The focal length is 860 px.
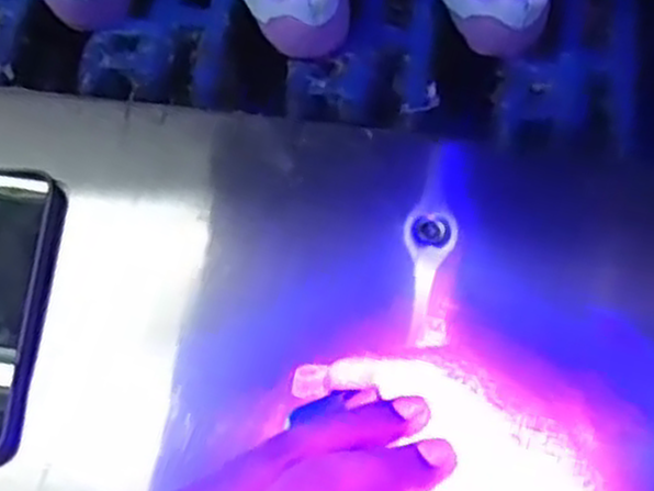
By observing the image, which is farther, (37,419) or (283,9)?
(283,9)

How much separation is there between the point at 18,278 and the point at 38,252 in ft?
0.060

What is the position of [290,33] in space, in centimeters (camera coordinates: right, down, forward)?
(-2.4, -14.0, 56.7)

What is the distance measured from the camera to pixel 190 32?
60.6 centimetres

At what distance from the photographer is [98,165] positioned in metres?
0.523

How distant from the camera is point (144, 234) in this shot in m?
0.516

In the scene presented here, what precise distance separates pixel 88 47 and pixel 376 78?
0.197 metres

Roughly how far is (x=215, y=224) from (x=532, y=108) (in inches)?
8.74

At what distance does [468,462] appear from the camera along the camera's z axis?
1.648ft

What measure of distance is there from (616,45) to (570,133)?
76 millimetres

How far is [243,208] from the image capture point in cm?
51.1

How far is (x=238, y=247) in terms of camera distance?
0.510m

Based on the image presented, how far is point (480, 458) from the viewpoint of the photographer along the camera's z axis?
1.651ft

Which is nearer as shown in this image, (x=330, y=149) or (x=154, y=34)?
(x=330, y=149)

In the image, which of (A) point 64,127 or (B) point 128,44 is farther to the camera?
(B) point 128,44

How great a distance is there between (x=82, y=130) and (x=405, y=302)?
222mm

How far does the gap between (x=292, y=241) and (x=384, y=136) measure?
8.5cm

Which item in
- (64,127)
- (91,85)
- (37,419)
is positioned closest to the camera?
(37,419)

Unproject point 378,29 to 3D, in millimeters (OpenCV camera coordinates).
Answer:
(35, -149, 588)

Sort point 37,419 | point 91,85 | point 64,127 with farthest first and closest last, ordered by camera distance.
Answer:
point 91,85, point 64,127, point 37,419

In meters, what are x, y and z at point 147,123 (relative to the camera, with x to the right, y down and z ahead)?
(-0.108, -0.074, 0.532)

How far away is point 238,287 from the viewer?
50.7cm

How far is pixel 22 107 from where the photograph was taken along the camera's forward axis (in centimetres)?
53.9
